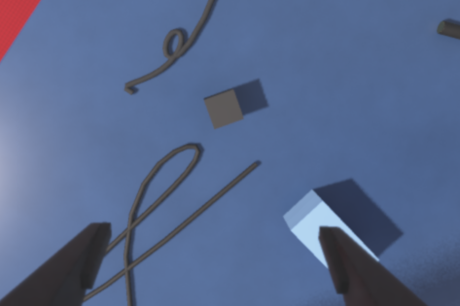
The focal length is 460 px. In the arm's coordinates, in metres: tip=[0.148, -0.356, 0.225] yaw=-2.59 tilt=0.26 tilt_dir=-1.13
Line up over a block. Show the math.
Block: at (223, 108)
Where the gripper would land: (206, 122)
Error right in the picture ≈ 0.012 m
Error up in the picture ≈ 0.014 m
Picture right, in the arm's axes = (cos(yaw), sin(yaw)) = (cos(-2.59), sin(-2.59)) = (-0.852, -0.524)
Picture up, in the arm's axes = (-sin(yaw), cos(yaw)) = (0.524, -0.852)
Move = error right × picture right + error up × picture up = 0.012 × (-0.852, -0.524) + 0.014 × (0.524, -0.852) = (-0.003, -0.018) m
Target = tip + move = (0.148, -0.356) + (-0.003, -0.018) = (0.145, -0.374) m
Distance to move = √((-0.003)² + (-0.018)²) = 0.018 m
Already lined up (within 0.02 m)? 0.018 < 0.02, so yes
